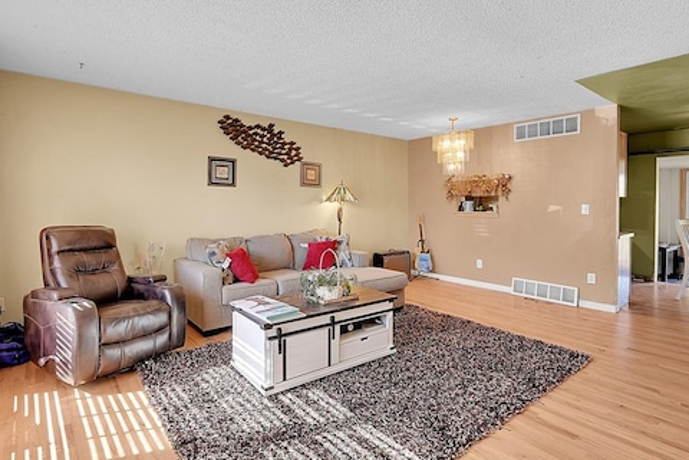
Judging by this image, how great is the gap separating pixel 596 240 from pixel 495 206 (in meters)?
1.32

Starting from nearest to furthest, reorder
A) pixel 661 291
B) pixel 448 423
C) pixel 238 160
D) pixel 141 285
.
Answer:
pixel 448 423 < pixel 141 285 < pixel 238 160 < pixel 661 291

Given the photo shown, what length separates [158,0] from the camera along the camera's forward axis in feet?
6.75

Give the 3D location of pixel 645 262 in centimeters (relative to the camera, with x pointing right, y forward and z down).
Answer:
(487, 651, 51)

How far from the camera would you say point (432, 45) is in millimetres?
2733

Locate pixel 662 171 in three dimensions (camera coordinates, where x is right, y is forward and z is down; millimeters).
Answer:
(6119, 7658, -1142)

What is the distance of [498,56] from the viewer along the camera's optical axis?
295 centimetres

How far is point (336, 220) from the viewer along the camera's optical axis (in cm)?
580

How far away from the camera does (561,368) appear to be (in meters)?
2.97

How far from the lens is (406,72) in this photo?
3289 mm

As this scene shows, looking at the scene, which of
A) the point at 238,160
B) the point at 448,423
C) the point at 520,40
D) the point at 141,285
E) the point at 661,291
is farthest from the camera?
the point at 661,291

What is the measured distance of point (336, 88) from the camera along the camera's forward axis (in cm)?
373

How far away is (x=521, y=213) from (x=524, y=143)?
955 millimetres

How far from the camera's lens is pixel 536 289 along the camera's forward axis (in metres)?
5.22

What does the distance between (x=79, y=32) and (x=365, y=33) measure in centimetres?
191

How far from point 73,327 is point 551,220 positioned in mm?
5198

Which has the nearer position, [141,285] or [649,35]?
[649,35]

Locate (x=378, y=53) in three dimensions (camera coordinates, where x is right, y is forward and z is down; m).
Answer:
(0.25, 2.88, -1.35)

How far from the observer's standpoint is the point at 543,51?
285cm

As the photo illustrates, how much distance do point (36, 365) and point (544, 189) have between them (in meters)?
5.64

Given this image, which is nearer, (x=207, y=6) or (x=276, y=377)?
(x=207, y=6)

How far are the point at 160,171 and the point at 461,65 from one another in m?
3.14

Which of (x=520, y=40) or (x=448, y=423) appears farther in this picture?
(x=520, y=40)
